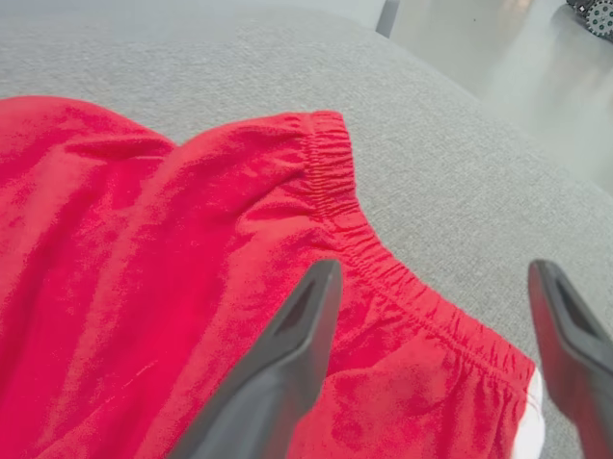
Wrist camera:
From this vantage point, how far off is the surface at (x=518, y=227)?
About 10.6 in
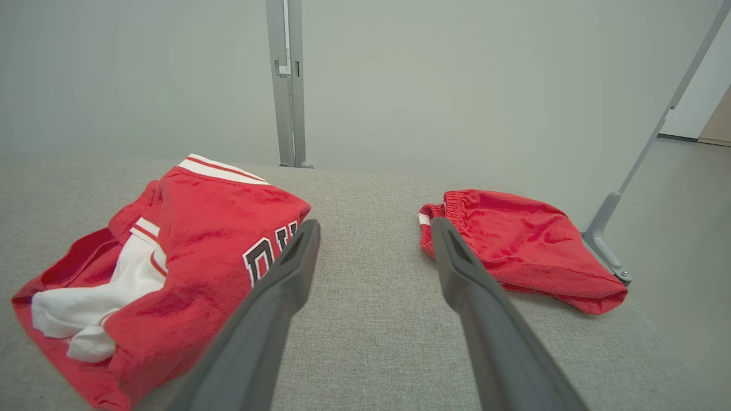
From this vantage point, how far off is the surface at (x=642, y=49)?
About 23.7 in
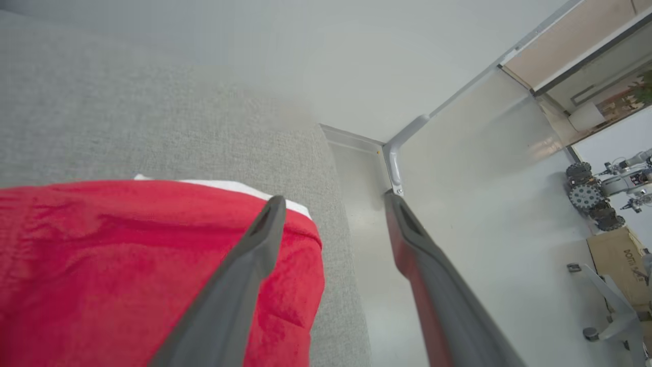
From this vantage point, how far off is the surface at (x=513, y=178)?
About 57.0 in
